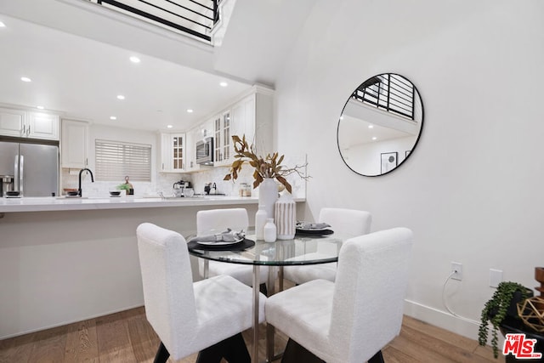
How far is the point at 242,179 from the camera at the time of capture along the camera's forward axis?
4125mm

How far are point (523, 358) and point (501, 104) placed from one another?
1429mm

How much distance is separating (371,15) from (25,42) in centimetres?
318

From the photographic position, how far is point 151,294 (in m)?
1.10

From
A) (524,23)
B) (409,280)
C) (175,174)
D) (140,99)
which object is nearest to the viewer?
(524,23)

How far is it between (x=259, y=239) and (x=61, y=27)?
2.44m

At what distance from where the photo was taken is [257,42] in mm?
3006

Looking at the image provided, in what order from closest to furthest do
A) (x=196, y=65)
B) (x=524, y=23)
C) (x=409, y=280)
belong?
(x=524, y=23)
(x=409, y=280)
(x=196, y=65)

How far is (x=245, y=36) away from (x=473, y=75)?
220 centimetres

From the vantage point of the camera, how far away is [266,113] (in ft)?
11.5

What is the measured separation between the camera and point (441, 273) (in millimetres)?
1931

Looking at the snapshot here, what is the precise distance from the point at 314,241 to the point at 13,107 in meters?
5.18

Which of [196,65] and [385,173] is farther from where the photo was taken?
[196,65]

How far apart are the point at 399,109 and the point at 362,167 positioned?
0.59 meters

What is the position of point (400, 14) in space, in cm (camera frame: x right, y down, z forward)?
(110, -143, 220)

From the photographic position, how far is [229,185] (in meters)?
4.55

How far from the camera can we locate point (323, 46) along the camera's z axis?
2877 millimetres

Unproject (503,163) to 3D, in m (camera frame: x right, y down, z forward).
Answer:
(1.48, -0.11, 1.65)

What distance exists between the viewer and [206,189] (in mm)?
5016

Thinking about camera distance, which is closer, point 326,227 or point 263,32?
point 326,227

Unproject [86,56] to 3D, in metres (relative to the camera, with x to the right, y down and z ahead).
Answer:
(-1.84, -1.24, 2.55)

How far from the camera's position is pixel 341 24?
8.84ft

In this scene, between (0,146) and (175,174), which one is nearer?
(0,146)
